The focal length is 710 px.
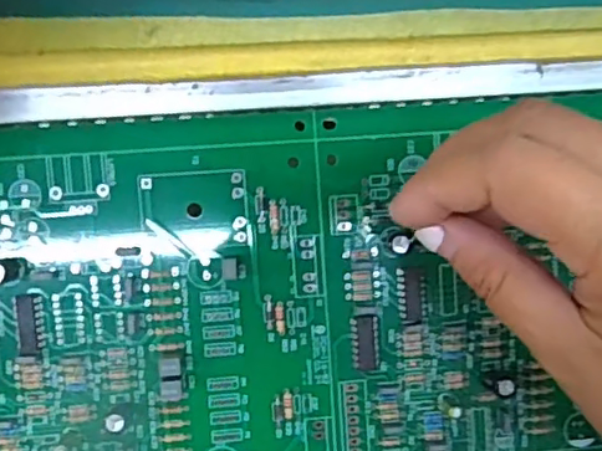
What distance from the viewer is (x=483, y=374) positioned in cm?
25.3

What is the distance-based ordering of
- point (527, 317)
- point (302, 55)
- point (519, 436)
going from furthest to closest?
point (519, 436), point (302, 55), point (527, 317)

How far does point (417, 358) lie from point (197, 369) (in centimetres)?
7.8

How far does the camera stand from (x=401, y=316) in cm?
24.8

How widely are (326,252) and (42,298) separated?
0.320 ft

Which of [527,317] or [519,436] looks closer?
[527,317]

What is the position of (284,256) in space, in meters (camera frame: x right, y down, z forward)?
(-0.006, 0.011, 0.245)

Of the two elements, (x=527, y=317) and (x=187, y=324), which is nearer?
(x=527, y=317)

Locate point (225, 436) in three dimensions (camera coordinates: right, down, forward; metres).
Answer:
(-0.027, 0.075, 0.246)

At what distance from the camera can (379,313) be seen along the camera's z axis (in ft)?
0.816

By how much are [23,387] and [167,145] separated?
0.096 meters

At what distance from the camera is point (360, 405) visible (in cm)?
25.0

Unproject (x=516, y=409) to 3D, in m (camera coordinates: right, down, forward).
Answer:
(0.079, 0.067, 0.254)

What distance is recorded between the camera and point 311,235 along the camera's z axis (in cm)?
24.6

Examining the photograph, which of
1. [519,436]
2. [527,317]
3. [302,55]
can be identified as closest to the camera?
[527,317]

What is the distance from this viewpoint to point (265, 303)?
24.5cm

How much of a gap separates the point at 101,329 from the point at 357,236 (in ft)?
0.309

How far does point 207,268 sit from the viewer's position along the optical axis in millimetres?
244

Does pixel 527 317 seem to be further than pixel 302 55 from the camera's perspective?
No

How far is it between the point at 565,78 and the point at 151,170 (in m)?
0.146

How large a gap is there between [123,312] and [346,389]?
0.083m

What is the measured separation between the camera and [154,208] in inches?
9.53

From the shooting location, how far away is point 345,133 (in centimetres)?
24.7
